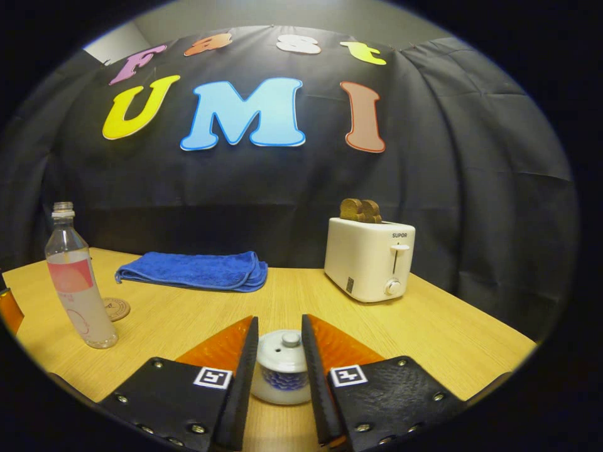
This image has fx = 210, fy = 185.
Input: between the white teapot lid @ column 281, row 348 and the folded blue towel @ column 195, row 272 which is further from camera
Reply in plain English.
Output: the folded blue towel
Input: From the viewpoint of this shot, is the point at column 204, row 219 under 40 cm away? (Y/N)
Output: N
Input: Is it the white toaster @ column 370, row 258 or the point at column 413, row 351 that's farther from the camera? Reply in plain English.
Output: The white toaster @ column 370, row 258 is the more distant one.
